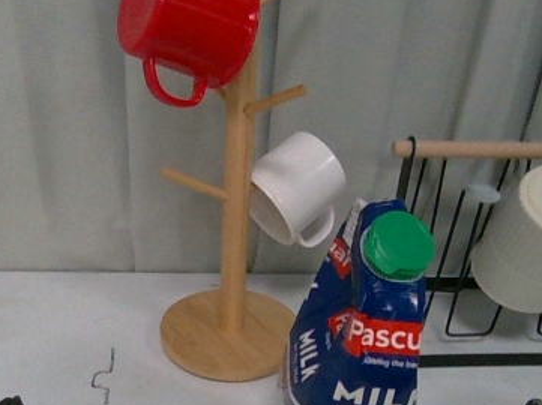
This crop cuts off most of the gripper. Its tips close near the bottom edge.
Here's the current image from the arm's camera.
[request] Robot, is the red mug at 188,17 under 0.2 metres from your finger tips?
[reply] No.
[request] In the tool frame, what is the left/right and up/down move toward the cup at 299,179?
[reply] Right: 2.5 inches and down: 3.8 inches.
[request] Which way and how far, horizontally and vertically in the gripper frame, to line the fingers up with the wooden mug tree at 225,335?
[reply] Right: 0.3 inches and down: 9.2 inches.
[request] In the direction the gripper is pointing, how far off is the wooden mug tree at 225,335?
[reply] 13.7 inches.
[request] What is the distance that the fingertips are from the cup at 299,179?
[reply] 15.0 inches.
